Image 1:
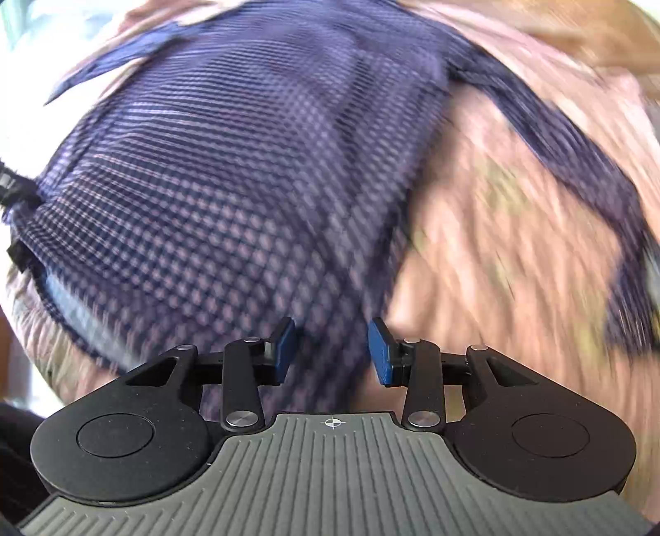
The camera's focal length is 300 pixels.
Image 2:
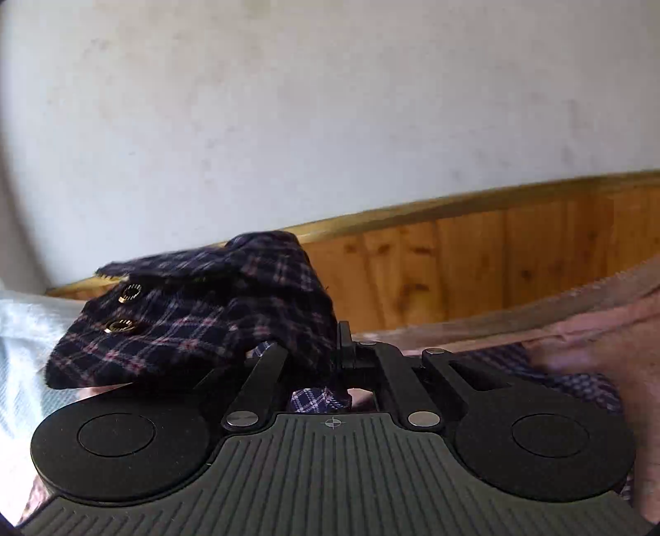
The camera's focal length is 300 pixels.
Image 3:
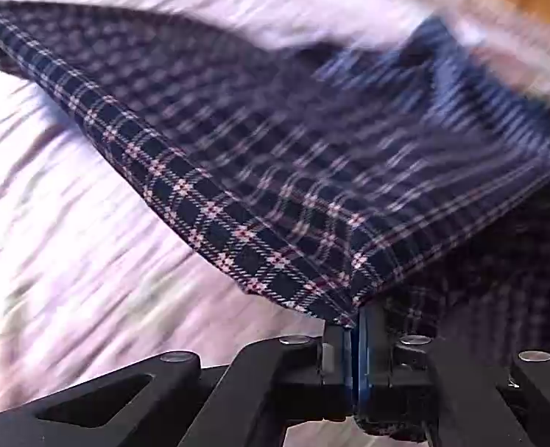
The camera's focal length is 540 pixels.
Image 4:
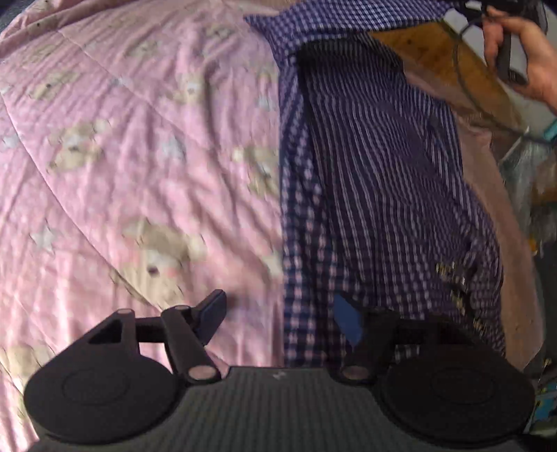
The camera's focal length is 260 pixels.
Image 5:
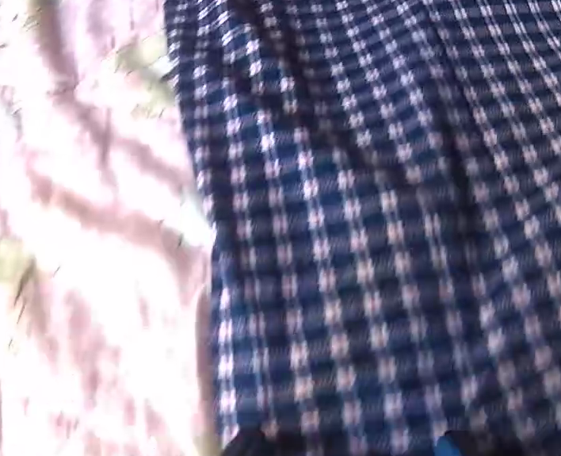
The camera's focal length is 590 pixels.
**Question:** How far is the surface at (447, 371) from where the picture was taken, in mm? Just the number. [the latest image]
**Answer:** 140

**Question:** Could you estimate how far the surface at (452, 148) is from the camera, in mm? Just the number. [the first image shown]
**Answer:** 202

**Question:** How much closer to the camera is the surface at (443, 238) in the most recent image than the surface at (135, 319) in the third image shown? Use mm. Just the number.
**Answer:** 193

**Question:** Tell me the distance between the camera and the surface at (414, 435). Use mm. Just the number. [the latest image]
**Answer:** 133

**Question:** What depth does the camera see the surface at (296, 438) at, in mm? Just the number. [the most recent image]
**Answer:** 138

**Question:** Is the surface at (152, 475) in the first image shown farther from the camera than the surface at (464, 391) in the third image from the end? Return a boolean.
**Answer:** false

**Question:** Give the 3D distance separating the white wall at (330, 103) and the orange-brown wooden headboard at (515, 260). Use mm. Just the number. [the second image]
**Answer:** 298

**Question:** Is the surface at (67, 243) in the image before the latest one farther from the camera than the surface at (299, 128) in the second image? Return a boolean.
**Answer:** false

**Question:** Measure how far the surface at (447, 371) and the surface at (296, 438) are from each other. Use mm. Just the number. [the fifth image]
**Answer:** 41

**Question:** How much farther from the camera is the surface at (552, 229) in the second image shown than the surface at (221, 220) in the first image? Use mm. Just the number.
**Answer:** 151

